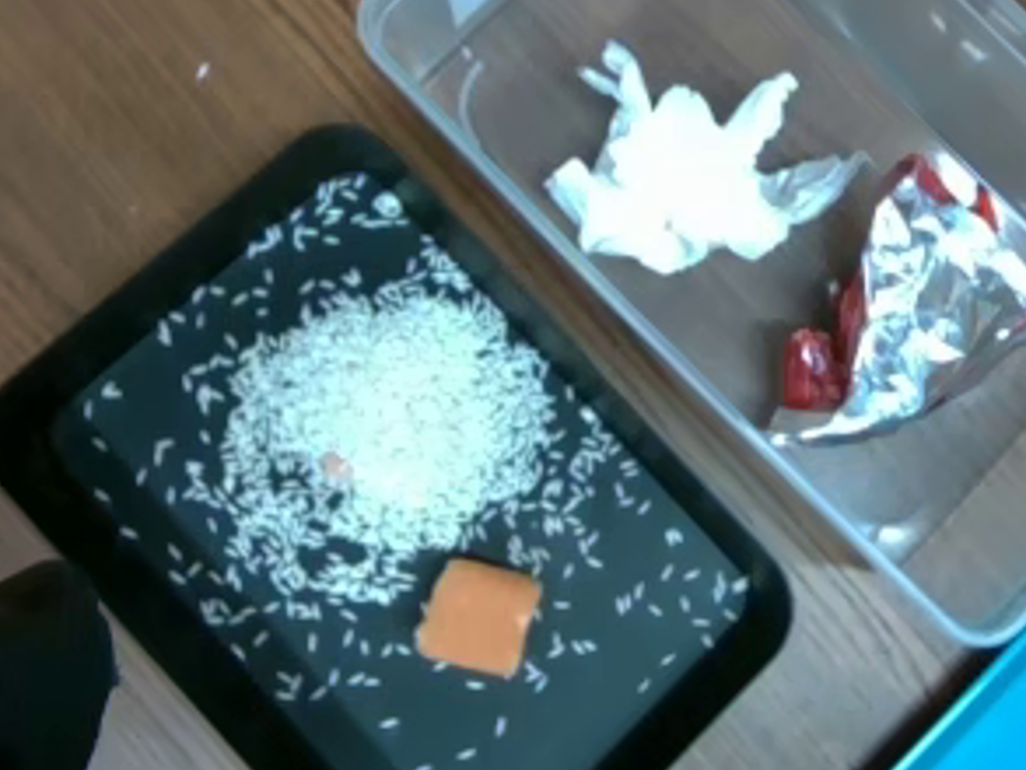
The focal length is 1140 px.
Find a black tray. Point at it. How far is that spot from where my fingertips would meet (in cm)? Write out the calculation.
Where the fingertips would meet: pixel (636, 626), depth ≈ 9.5 cm
Black tray: pixel (548, 747), depth ≈ 44.7 cm
Forward = object depth - fingertip depth = 44.7 - 9.5 = 35.2 cm
Right of the fingertips ≈ -3.8 cm
Down from the fingertips ≈ 17.3 cm
Straight-line distance = √(forward² + right² + down²) = √(35.2² + (-3.8)² + 17.3²) = 39.4 cm
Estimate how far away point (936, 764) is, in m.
0.460
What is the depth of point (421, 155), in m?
0.486
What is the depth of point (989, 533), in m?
0.484
